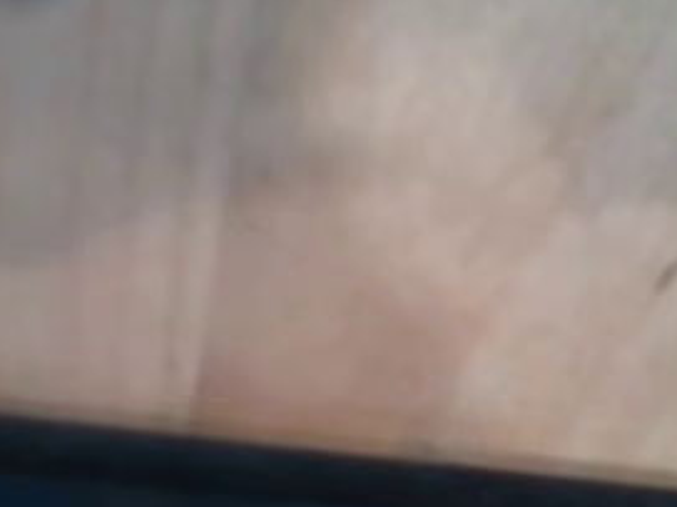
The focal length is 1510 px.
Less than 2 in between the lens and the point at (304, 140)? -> no
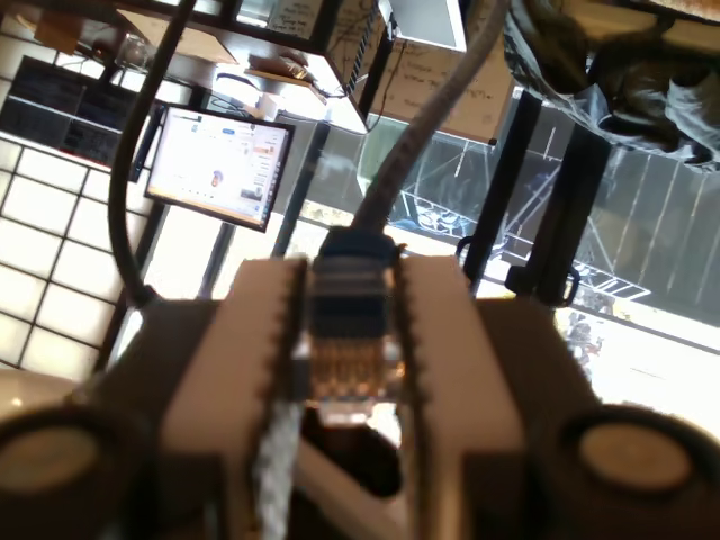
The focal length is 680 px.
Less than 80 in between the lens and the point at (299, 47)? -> yes
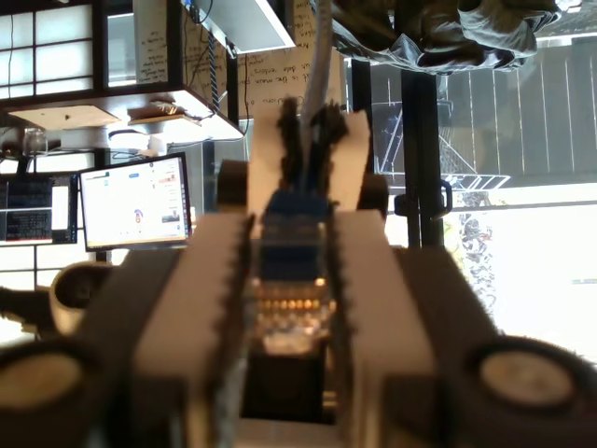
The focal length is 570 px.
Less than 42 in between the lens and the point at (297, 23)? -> no
